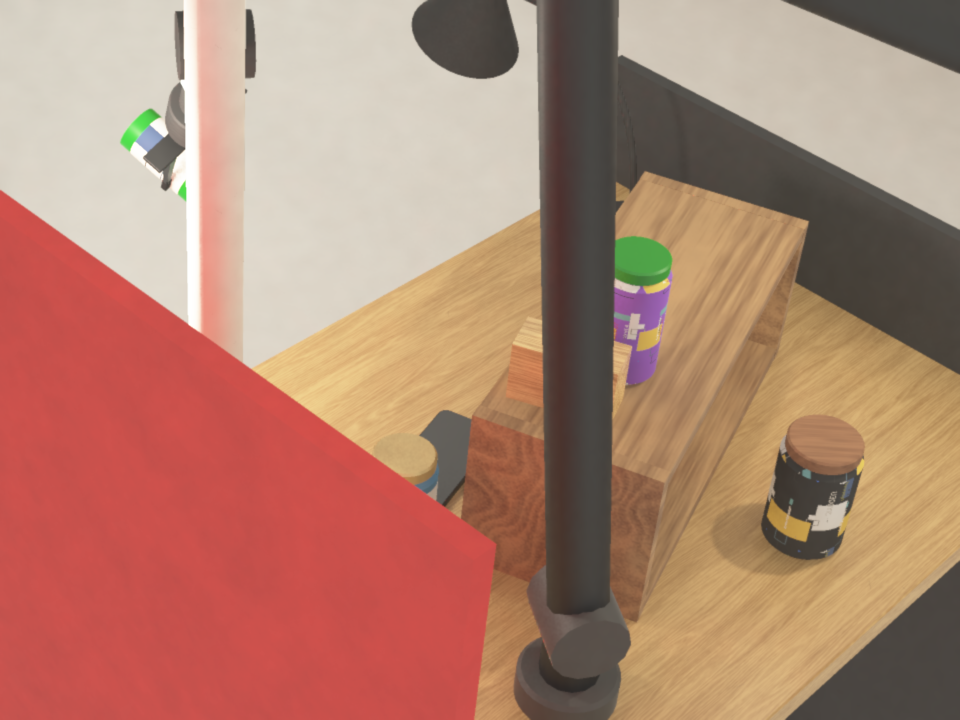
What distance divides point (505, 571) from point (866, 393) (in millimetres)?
519

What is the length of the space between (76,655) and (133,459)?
0.292 metres

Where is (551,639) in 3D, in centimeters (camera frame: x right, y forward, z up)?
(6.2, 163.1, -24.2)

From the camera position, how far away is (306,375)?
2058 mm

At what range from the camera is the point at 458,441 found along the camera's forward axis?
1.982 m

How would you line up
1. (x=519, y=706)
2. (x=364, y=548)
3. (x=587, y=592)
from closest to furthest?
(x=364, y=548)
(x=587, y=592)
(x=519, y=706)

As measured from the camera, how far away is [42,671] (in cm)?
163.1

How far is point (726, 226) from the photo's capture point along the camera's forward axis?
2027mm

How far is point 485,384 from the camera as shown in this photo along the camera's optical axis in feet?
6.797

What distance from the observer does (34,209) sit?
3.431 meters

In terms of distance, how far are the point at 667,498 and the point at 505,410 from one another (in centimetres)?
25.7

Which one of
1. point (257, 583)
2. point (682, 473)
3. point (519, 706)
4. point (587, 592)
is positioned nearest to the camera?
point (257, 583)

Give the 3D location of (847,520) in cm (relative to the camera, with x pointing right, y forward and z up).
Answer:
(36.8, 188.7, -16.1)

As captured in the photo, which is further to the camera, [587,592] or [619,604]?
[619,604]

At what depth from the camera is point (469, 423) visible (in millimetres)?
2006

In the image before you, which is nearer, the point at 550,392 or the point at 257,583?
the point at 257,583

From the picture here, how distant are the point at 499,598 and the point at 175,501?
0.557 m

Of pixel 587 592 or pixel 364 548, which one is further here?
pixel 587 592

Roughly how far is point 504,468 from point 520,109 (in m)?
2.168

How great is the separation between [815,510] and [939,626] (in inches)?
23.01

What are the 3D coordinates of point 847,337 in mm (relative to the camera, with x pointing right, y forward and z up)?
(428, 2195, 26)

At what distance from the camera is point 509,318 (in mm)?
2168

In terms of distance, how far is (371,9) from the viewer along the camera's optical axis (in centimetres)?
412.1
